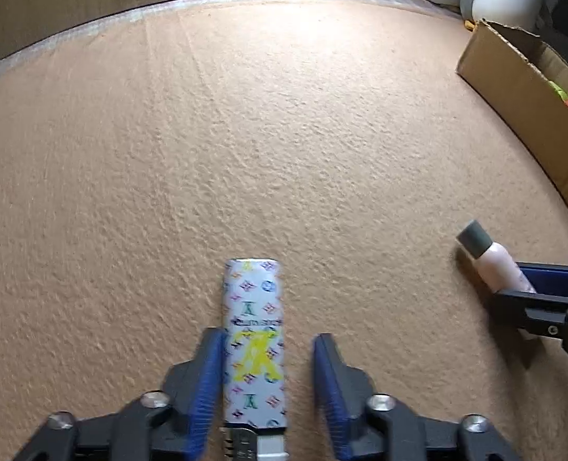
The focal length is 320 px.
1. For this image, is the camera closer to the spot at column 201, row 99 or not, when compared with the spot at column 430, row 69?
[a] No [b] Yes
[b] Yes
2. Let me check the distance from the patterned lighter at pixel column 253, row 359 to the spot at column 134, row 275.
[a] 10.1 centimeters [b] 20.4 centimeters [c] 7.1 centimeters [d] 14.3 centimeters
[c] 7.1 centimeters
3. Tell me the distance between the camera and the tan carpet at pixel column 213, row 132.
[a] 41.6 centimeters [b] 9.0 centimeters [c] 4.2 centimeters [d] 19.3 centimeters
[d] 19.3 centimeters
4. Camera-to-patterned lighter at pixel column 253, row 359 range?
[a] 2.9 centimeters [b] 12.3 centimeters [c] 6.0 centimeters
[b] 12.3 centimeters
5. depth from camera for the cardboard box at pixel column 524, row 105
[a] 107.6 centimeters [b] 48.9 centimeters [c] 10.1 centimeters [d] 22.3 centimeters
[d] 22.3 centimeters
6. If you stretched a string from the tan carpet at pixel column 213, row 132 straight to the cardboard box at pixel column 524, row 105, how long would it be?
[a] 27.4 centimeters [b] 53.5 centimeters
[a] 27.4 centimeters
